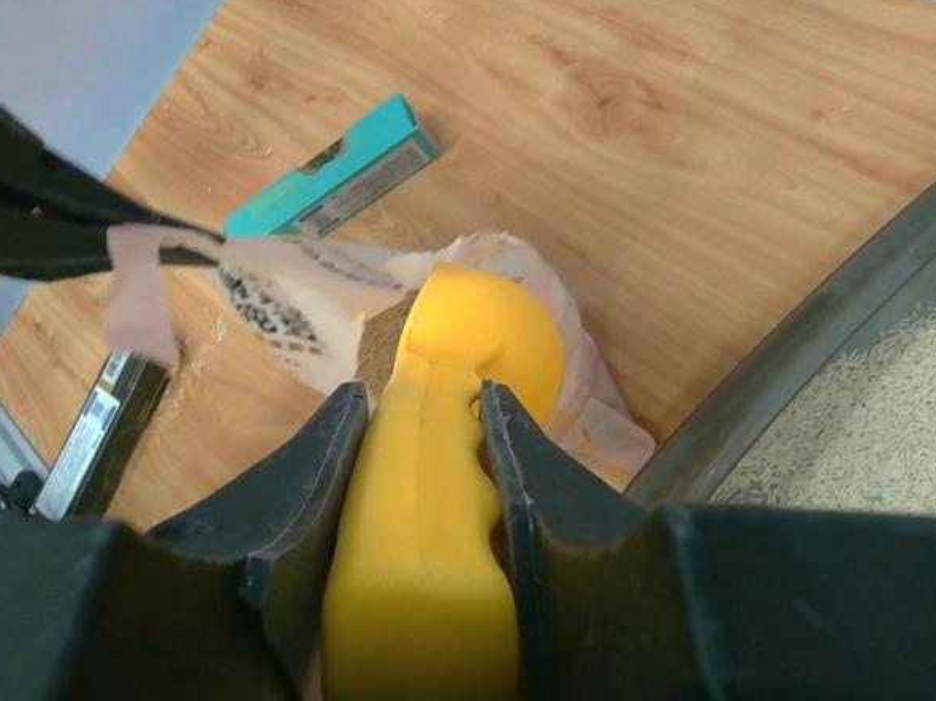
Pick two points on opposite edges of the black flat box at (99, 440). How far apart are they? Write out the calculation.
Actual size ≈ 5.5 cm
Opposite edges: (73, 427), (131, 456)
Size in pixels = √((131 − 73)² + (456 − 427)²) = 65 px
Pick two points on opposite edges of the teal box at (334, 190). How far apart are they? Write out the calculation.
Actual size ≈ 5.6 cm
Opposite edges: (312, 160), (352, 215)
Size in pixels = √((352 − 312)² + (215 − 160)²) = 68 px
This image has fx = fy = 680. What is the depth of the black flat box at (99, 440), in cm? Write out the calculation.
Depth = focal length × actual size / size in pixels = 680 × 5.5 / 65 = 57.5 cm
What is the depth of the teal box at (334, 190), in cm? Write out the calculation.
Depth = focal length × actual size / size in pixels = 680 × 5.6 / 68 = 56.0 cm
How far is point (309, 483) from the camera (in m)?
0.091
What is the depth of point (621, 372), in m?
0.468
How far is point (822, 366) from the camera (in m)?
0.337
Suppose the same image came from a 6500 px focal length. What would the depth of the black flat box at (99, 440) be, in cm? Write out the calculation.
Depth = focal length × actual size / size in pixels = 6500 × 5.5 / 65 = 550.0 cm
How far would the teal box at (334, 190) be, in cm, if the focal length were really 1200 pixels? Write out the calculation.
Depth = focal length × actual size / size in pixels = 1200 × 5.6 / 68 = 98.8 cm
